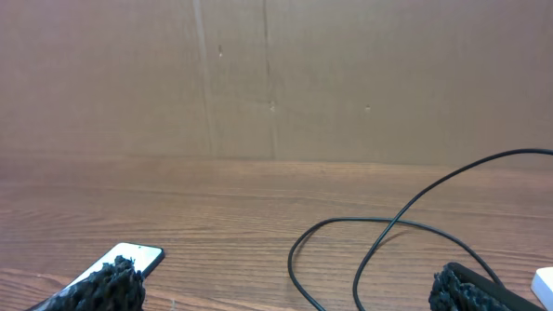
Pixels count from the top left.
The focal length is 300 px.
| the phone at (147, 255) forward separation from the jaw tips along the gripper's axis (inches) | 8.8 |
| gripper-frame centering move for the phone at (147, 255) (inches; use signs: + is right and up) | -7.4, -7.4 |
